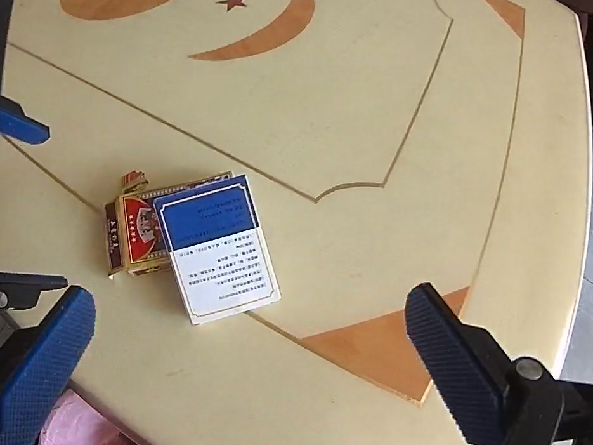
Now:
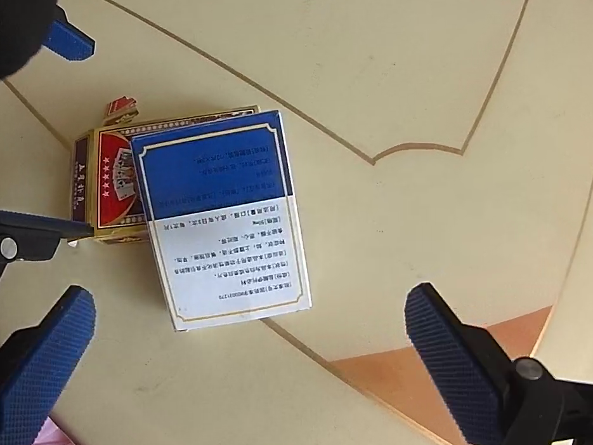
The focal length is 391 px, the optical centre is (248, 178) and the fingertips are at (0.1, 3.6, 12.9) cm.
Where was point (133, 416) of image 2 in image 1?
[166, 395]
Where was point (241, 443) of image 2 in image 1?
[245, 404]
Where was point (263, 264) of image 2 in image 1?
[245, 273]
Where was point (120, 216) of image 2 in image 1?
[146, 253]
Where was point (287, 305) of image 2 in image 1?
[264, 299]
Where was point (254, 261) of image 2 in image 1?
[239, 271]
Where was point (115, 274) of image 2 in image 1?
[144, 294]
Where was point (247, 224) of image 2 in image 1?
[232, 248]
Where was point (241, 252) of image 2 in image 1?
[230, 266]
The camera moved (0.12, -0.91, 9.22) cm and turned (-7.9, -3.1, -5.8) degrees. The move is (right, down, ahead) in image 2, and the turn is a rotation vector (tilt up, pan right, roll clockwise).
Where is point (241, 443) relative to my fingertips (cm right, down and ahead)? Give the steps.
Same point in image 1: (245, 404)
Lens distortion: too large to triangulate
Depth by eye ≈ 15.5 cm
Right of the camera ≈ -0.3 cm
Down from the camera ≈ 12.6 cm
From the fingertips = (right, down, depth) − fingertips = (-0.3, 12.6, 15.5) − (0.1, 3.6, 12.9) = (-0.4, 9.0, 2.6) cm
Between the fingers? no
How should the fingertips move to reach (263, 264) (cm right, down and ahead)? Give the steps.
Same point in image 1: (245, 273)
Lens distortion: small
Corrected for the turn = (245, 273) rotated by (7.9, 3.1, 5.8) degrees = (259, 218)
Shift in y = 218 − 264 = -46 px
Pixels from centre = 218 − 178 = 40 px
Depth = (focal length × move down − pixels from centre × move ahead) / shift = (391 × (-0.91) − 40 × 9.22) / (-46) = (-355.81 − 368.8) / (-46) = -724.61 / (-46) = 15.8 cm
Right of the camera = (x − centre x) × depth / focal length = (263 − 248) × 15.8 / 391 = 0.6 cm
Down from the camera = (y − centre y) × depth / focal length = (264 − 178) × 15.8 / 391 = 3.5 cm
From the fingertips = (right, down, depth) − fingertips = (0.6, 3.5, 15.8) − (0.1, 3.6, 12.9) = (0.5, -0.1, 2.9) cm
Between the fingers? no
